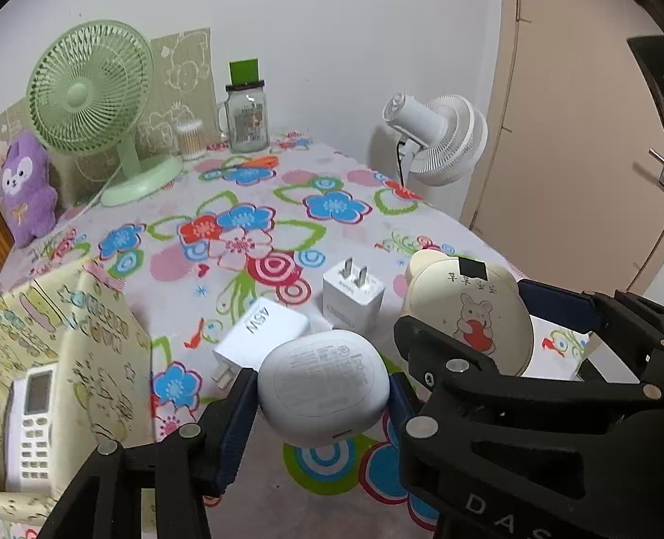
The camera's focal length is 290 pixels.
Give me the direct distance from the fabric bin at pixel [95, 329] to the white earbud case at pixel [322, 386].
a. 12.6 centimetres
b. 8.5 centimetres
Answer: a. 12.6 centimetres
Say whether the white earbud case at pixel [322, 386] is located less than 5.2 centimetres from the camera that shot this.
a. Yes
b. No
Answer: b. No
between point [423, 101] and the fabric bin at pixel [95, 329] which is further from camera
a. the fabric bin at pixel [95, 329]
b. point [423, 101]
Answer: b. point [423, 101]
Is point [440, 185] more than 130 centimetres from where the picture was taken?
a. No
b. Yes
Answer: a. No
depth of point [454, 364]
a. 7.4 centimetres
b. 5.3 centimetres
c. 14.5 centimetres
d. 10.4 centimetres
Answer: a. 7.4 centimetres
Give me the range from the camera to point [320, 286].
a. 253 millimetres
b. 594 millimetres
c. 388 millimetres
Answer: a. 253 millimetres
